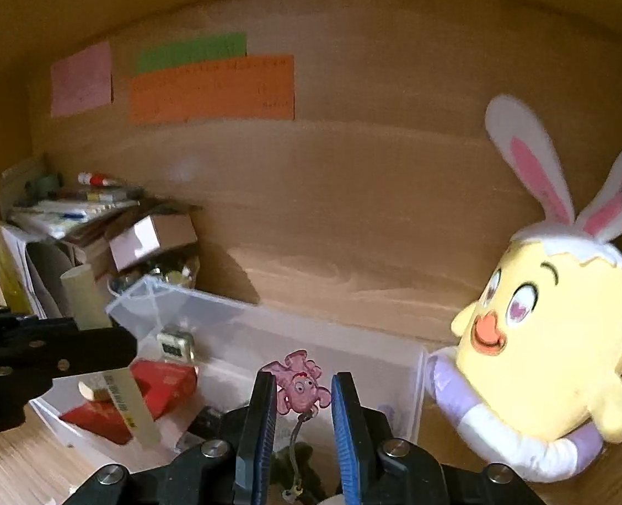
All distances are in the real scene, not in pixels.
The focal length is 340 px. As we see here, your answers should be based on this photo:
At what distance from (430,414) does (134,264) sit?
33.1cm

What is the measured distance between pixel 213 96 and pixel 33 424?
36.4 centimetres

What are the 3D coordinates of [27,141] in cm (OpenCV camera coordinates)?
(-46.5, -20.8, 40.1)

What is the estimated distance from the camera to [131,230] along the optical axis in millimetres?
318

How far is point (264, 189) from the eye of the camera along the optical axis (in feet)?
1.102

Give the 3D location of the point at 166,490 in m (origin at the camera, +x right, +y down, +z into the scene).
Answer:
(-0.030, 0.049, 0.053)

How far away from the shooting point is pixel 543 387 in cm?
15.5

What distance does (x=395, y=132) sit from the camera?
27.5 cm

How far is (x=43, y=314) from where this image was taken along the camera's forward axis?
29.1 centimetres

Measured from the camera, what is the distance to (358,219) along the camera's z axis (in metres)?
0.319

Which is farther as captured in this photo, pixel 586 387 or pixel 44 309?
pixel 44 309

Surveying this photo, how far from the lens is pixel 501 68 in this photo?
0.718 feet

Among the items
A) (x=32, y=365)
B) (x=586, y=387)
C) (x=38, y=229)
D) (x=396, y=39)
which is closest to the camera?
(x=32, y=365)

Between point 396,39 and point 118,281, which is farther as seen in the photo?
point 118,281

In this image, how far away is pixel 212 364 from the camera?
301mm

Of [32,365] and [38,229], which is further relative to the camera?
[38,229]

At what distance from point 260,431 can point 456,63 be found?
28.9 cm

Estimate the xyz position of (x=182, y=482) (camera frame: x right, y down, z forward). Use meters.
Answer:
(-0.028, 0.048, 0.057)

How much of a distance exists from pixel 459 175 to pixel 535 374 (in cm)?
17.6

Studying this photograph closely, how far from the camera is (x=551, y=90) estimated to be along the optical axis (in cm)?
20.8

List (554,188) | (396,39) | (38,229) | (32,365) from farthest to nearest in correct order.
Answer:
(38,229) → (396,39) → (554,188) → (32,365)

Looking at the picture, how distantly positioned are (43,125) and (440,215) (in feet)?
1.870

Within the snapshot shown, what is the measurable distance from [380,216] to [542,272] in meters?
0.162
